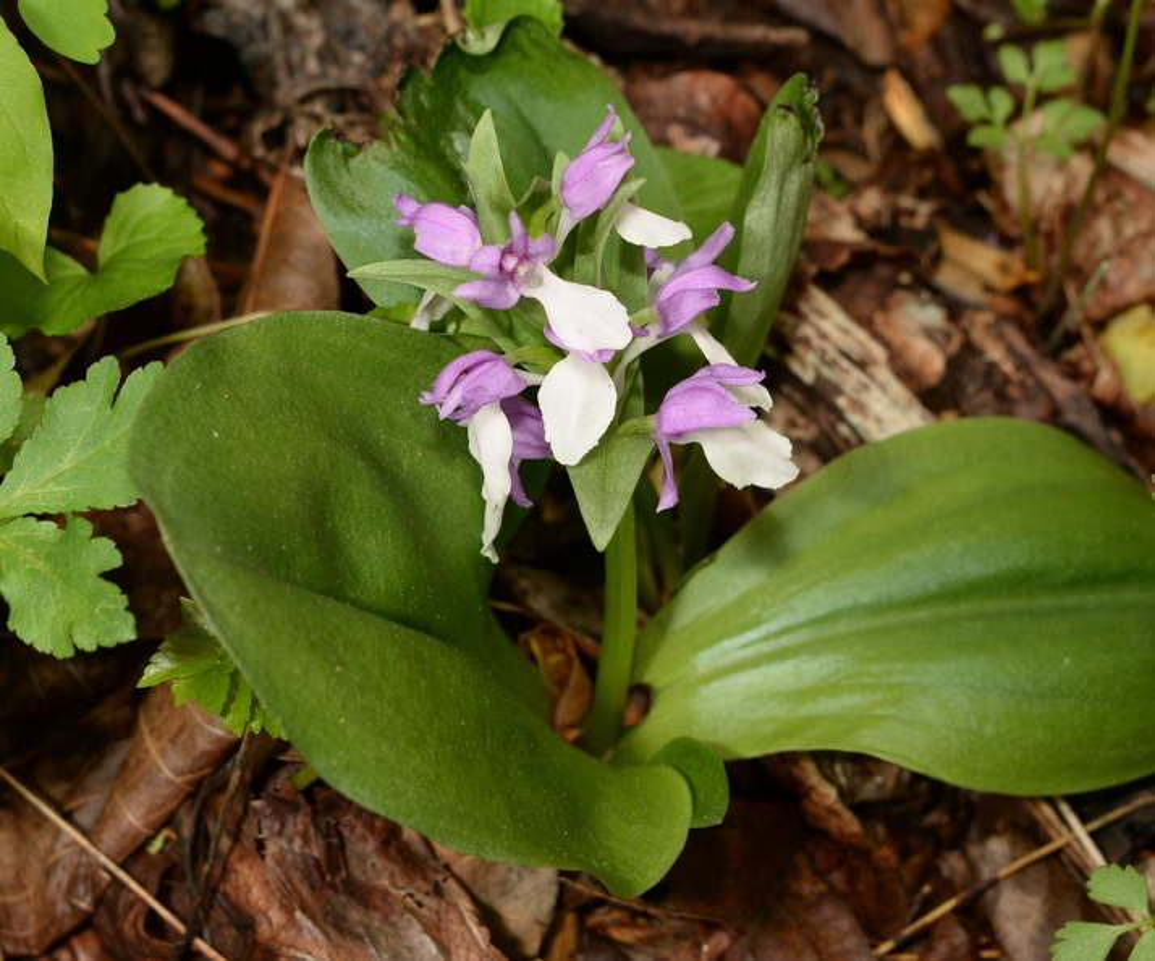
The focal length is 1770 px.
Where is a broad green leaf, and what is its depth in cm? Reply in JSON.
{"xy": [379, 596], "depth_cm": 32.1}
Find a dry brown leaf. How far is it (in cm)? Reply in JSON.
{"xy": [342, 887], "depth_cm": 38.4}
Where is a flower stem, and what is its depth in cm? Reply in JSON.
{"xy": [615, 639], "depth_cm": 37.4}
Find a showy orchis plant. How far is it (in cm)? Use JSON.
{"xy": [588, 337], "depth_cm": 31.0}
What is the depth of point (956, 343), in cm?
50.7
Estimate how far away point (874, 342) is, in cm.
49.1
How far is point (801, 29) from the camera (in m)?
0.584
